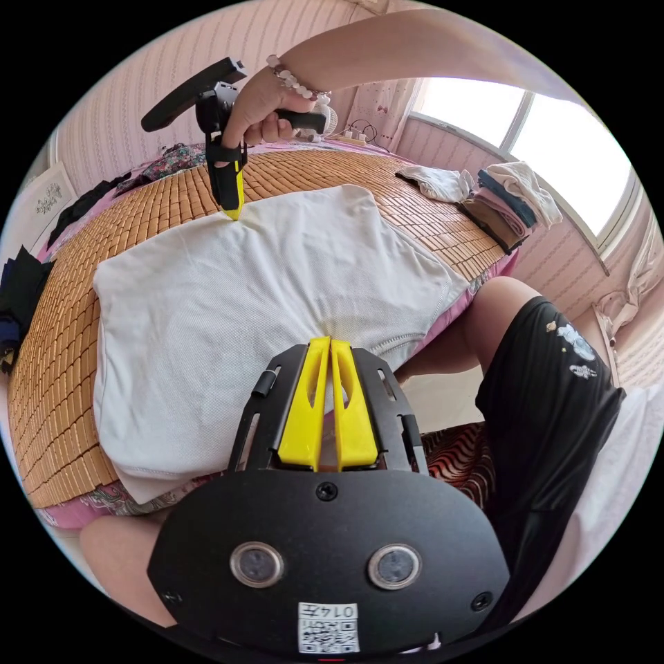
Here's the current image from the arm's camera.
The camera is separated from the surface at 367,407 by 8 cm.
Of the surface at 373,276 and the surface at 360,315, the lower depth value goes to the surface at 360,315.
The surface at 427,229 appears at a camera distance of 33 cm.
